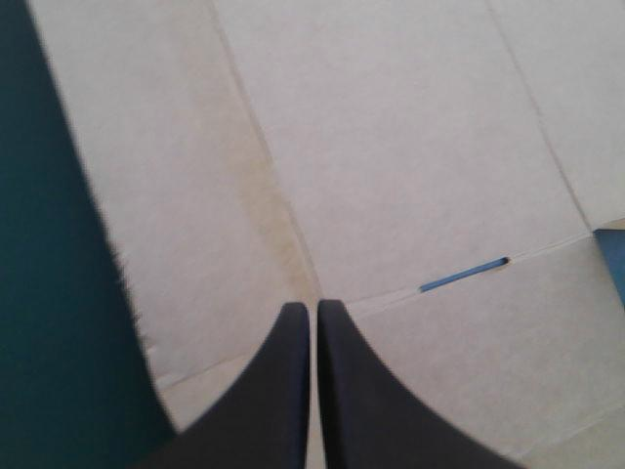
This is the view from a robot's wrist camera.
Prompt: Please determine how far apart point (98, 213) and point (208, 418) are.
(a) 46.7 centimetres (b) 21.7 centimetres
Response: b

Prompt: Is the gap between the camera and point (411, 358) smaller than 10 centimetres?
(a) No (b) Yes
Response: a

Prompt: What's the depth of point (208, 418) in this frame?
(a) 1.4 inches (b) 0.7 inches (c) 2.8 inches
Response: c

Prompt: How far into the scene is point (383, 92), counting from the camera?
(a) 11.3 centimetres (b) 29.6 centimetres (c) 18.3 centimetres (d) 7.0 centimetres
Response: b

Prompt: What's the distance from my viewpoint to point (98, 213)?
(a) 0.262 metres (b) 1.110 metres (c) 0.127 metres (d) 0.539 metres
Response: a

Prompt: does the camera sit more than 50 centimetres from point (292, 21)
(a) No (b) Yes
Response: a

